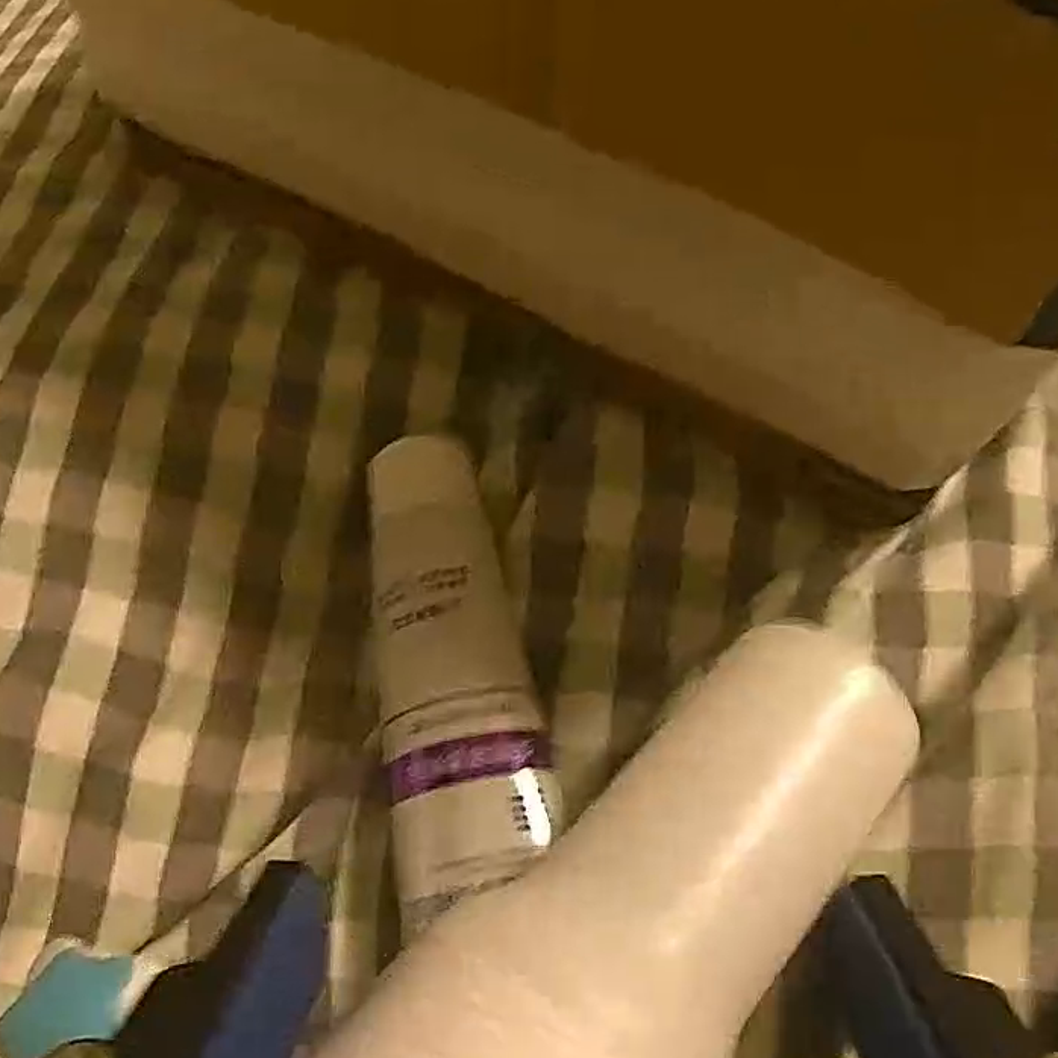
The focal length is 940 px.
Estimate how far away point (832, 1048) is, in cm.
11.0
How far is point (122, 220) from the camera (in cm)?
19.2
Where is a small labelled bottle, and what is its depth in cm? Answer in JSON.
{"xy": [467, 755], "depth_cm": 13.8}
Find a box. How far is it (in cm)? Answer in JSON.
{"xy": [820, 165], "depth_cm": 10.7}
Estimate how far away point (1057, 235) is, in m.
0.096
